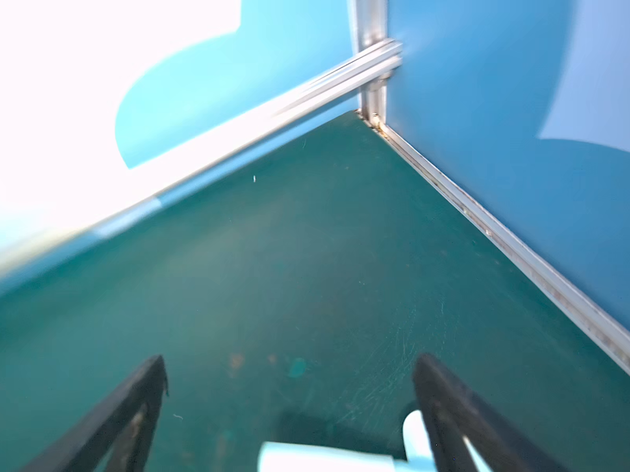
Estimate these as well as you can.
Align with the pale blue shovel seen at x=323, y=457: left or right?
That's right.

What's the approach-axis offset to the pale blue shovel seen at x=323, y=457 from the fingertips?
About 0.042 metres along the axis.

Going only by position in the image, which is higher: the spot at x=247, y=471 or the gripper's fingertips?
In the image, the gripper's fingertips appear higher than the spot at x=247, y=471.

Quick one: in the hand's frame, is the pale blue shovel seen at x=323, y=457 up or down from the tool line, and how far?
It's 0.160 metres down.

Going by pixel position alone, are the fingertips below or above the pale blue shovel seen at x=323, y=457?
In the image, the fingertips are above the pale blue shovel seen at x=323, y=457.

